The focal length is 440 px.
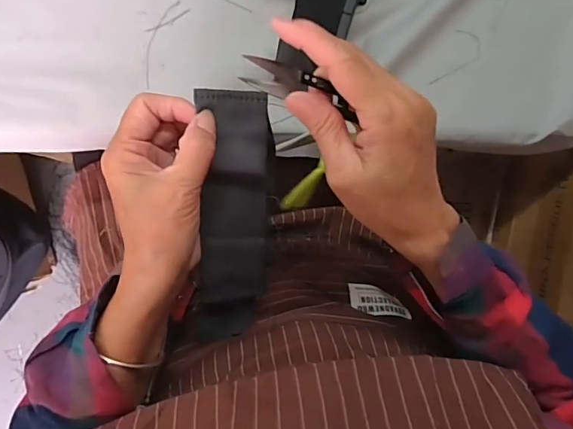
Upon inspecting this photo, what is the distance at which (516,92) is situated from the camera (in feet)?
1.270

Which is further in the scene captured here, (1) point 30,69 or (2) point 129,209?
(1) point 30,69

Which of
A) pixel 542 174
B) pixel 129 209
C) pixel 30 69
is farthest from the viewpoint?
pixel 542 174

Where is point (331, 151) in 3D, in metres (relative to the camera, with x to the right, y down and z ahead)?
(0.026, -0.035, 0.255)

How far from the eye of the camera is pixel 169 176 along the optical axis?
266 mm

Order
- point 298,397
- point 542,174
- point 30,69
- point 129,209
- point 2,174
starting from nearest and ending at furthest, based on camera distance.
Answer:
point 298,397 → point 129,209 → point 30,69 → point 542,174 → point 2,174

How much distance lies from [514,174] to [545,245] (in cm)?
11.3

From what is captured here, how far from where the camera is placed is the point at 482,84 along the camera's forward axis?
1.281 feet

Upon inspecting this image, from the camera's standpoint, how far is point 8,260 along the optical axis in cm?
70.1

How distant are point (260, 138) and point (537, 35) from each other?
10.99 inches

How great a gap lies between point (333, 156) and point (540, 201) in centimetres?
36.6

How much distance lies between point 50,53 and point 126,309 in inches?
8.65

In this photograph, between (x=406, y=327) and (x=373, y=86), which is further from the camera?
(x=406, y=327)

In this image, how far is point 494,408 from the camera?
23.2 centimetres

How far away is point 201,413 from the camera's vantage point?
23.3 centimetres

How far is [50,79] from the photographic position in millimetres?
369

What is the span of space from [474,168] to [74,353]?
0.558 m

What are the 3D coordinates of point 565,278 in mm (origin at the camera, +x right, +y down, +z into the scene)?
(290, 67, 443)

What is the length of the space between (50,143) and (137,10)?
12.7 centimetres

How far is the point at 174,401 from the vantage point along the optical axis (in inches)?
9.77

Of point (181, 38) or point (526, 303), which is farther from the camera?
point (181, 38)

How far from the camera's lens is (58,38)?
0.368 m

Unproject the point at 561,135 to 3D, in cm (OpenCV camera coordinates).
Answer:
(25.2, -7.1, 39.9)
